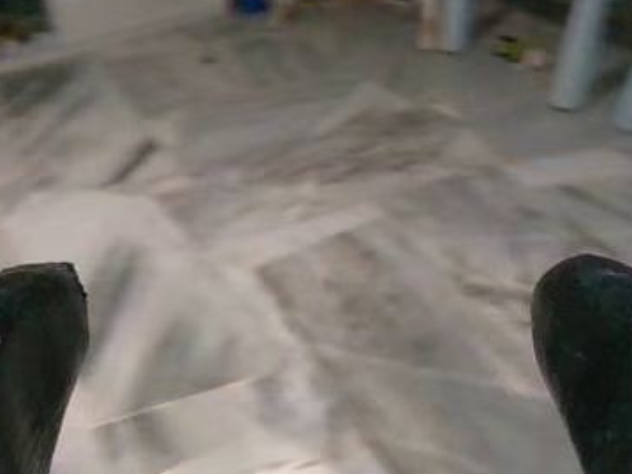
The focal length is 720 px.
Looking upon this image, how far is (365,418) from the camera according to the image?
1.07 meters

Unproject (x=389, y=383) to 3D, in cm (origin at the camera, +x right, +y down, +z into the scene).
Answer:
(11.4, 22.9, 112.5)

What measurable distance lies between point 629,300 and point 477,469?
98.7 cm

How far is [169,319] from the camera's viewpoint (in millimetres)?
1247

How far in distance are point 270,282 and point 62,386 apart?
1234mm

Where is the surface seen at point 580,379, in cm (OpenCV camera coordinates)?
(3.2, 1.8, 9.0)

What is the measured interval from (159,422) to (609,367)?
3.459 ft

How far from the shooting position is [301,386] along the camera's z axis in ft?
3.67

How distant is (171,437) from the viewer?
104.3cm

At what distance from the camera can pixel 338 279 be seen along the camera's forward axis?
132.7 cm

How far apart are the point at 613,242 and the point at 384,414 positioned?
62.3 centimetres

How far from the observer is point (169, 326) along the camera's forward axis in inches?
48.59

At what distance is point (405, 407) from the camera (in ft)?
3.56

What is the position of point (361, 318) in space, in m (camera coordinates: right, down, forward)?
(0.078, 0.140, 1.244)

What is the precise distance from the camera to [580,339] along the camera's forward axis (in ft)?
0.30

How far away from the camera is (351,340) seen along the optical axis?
120.1 centimetres
